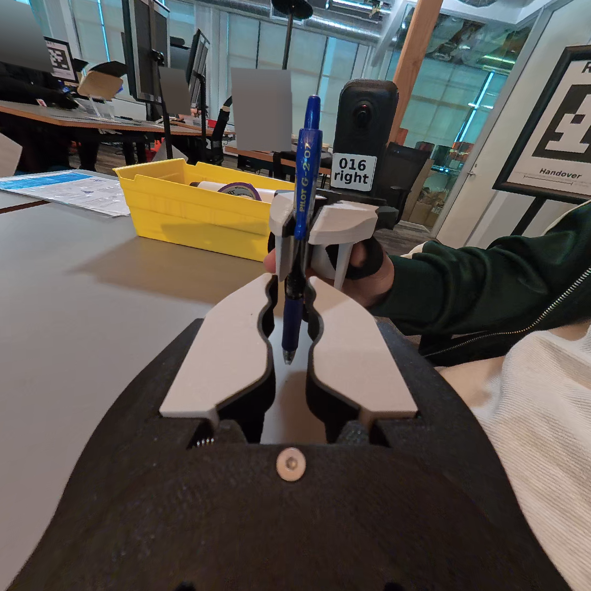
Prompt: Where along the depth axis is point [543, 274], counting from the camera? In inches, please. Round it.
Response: 11 inches.

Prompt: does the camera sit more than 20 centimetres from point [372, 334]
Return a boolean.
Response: False

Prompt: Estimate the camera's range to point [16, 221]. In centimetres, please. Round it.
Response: 38 centimetres.

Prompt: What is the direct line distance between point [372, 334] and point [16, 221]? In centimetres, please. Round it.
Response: 56 centimetres.

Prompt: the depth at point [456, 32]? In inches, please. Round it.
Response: 147 inches.

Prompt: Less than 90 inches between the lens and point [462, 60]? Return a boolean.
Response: False

